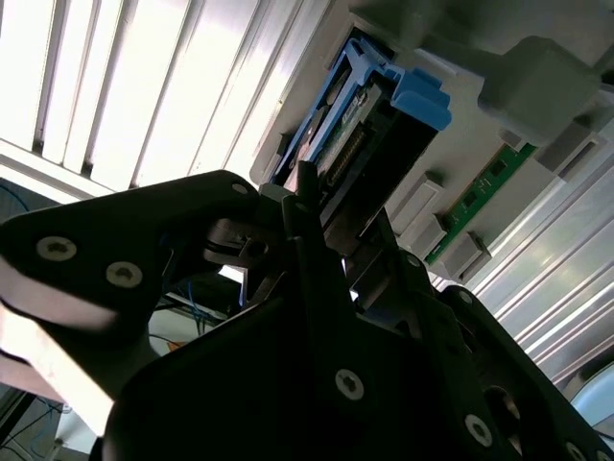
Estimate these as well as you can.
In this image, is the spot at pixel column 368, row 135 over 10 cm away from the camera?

yes

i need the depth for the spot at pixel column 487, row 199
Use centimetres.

around 26.9 cm

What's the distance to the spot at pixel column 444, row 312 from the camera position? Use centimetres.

around 9.8 cm

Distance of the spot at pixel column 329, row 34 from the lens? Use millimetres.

around 245 mm

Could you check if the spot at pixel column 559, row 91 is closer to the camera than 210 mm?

yes

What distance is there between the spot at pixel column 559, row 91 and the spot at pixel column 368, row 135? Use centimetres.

around 6.8 cm

